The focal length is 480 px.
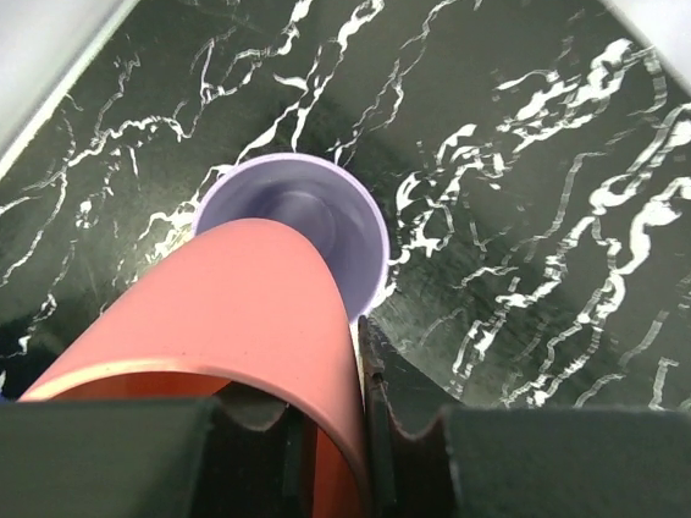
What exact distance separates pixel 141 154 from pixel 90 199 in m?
0.046

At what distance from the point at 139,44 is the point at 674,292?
42.7 cm

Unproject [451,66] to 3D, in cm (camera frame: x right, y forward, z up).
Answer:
(7.3, 32.7, 13.3)

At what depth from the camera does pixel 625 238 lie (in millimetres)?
355

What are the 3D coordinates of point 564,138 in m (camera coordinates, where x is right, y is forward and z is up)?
(0.158, 0.340, 0.087)

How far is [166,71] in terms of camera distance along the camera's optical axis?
313 mm

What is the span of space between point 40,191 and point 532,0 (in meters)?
0.359

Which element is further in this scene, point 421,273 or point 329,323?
point 421,273

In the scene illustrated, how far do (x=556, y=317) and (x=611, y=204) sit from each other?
0.093 m

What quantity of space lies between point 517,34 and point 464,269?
0.168 meters

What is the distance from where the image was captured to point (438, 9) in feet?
1.054

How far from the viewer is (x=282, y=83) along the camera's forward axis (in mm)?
320

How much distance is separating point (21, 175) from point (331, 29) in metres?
0.228

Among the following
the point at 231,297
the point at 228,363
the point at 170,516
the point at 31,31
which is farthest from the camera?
the point at 31,31

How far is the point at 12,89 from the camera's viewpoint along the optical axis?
299 millimetres

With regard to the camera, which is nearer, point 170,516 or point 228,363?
point 170,516

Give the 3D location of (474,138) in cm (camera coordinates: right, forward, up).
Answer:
(9.1, 33.5, 8.5)

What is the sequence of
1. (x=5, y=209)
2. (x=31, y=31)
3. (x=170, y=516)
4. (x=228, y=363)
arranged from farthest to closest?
(x=5, y=209) > (x=31, y=31) > (x=228, y=363) > (x=170, y=516)

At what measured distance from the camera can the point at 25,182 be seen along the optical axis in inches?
12.39

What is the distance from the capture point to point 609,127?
342 millimetres

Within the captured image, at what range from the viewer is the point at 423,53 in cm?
32.4

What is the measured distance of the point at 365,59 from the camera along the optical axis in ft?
1.056

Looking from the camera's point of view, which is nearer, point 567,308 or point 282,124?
point 282,124
